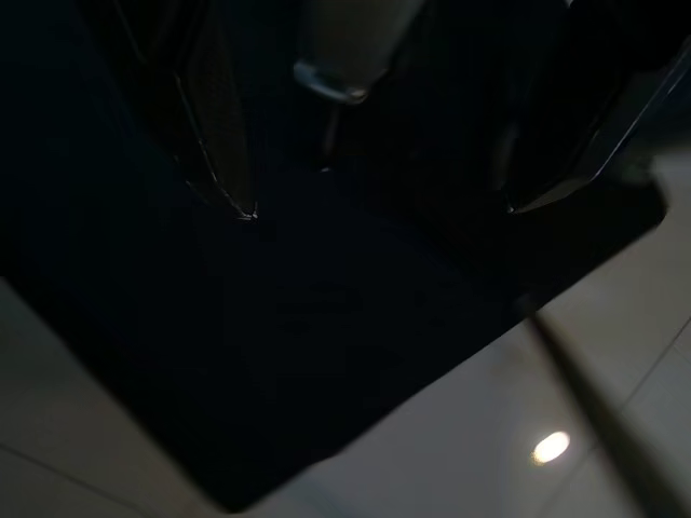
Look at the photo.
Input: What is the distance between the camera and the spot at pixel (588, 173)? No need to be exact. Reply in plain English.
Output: Along the camera's viewing axis, the spot at pixel (588, 173) is 0.09 meters out.
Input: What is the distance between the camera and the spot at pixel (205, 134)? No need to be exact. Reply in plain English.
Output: Along the camera's viewing axis, the spot at pixel (205, 134) is 0.08 meters out.
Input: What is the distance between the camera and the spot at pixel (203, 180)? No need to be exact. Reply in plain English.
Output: Along the camera's viewing axis, the spot at pixel (203, 180) is 0.09 meters out.
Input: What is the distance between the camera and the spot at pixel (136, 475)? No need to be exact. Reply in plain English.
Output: Along the camera's viewing axis, the spot at pixel (136, 475) is 0.75 meters out.
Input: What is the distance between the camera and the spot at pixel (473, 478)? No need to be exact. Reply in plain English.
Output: Along the camera's viewing axis, the spot at pixel (473, 478) is 0.80 meters out.
